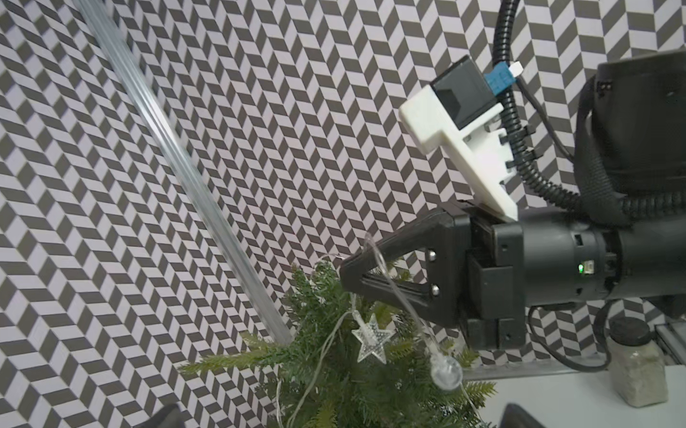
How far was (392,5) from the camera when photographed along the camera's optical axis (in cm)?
46.6

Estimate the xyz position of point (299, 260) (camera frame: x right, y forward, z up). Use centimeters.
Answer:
(-9.8, 69.0, -9.6)

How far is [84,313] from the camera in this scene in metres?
0.420

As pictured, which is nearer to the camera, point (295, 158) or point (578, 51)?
point (578, 51)

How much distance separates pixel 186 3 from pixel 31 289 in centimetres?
47.8

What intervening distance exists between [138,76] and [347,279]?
617 millimetres

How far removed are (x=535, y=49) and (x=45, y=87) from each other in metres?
0.701

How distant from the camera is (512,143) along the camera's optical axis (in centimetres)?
19.0

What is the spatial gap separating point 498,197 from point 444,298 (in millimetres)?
57

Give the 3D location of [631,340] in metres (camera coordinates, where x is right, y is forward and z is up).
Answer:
(0.351, 0.436, -0.146)

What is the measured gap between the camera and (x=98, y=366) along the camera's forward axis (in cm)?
42.0

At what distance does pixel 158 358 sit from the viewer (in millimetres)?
497

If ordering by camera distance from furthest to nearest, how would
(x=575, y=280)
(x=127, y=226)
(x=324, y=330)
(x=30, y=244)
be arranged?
(x=127, y=226), (x=30, y=244), (x=324, y=330), (x=575, y=280)

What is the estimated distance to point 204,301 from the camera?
621 millimetres

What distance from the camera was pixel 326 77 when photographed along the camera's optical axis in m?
0.528

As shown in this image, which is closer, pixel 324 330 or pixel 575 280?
pixel 575 280

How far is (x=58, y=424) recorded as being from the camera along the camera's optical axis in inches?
14.39
